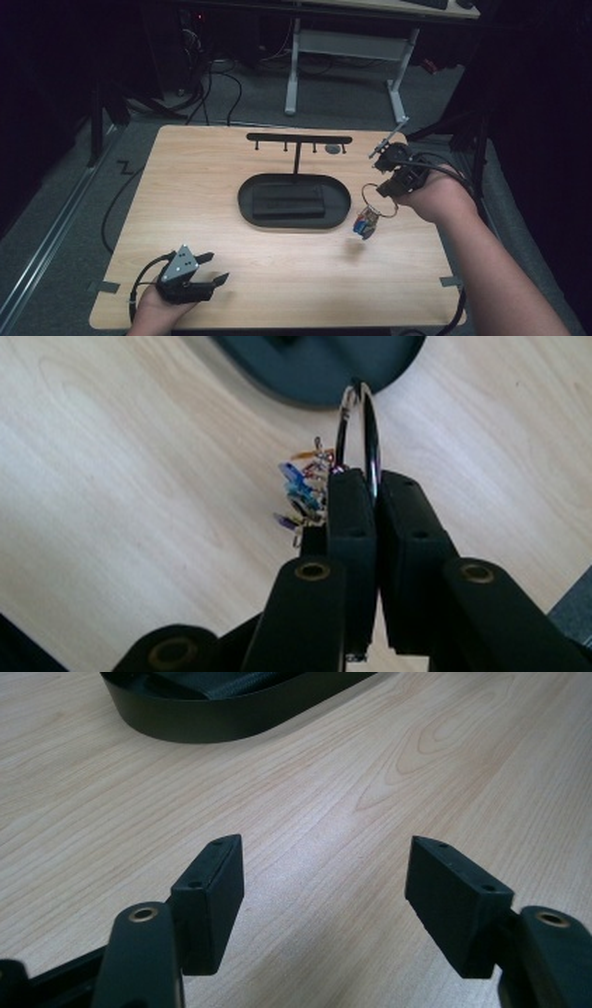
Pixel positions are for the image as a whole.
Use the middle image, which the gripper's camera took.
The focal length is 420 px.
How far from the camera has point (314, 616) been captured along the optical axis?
63mm

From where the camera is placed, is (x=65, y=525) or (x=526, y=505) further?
(x=526, y=505)

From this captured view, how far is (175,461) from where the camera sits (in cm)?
30.5

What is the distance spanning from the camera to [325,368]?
30.5 cm

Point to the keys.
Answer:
(301,498)

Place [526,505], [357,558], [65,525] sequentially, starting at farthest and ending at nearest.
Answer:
[526,505] > [65,525] > [357,558]

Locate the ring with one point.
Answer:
(357, 437)

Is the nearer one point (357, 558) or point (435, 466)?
point (357, 558)

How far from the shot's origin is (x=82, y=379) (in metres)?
0.30

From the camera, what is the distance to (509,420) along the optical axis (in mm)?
320

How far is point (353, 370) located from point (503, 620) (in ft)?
0.90

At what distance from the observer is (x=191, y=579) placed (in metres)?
0.31

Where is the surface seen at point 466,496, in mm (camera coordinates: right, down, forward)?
(135, -6, 322)

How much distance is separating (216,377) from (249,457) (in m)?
0.06

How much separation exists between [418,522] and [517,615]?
2.8 cm

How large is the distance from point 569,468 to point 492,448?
7.2 cm

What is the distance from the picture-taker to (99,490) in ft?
0.99

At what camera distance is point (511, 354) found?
31.6 cm

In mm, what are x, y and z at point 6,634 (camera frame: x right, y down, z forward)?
(-197, 89, 311)
